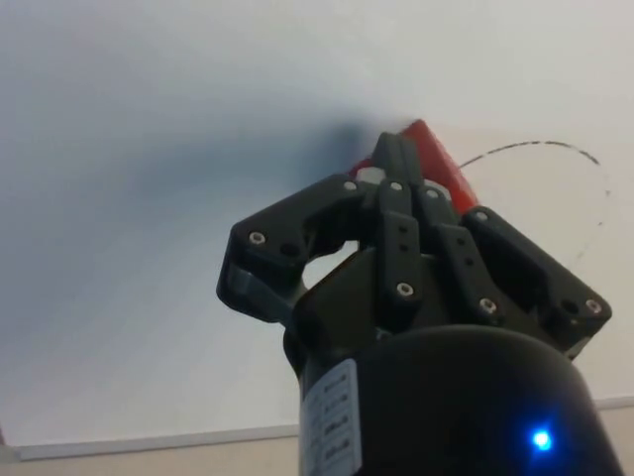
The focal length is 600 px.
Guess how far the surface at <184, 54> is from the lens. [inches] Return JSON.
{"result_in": 9.5}

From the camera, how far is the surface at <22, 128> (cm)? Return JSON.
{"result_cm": 25.2}

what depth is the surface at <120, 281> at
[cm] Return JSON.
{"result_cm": 32.0}

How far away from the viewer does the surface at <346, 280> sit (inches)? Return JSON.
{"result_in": 5.8}

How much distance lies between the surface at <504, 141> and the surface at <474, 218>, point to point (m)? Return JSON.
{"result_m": 0.125}

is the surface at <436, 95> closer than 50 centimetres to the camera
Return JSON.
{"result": true}

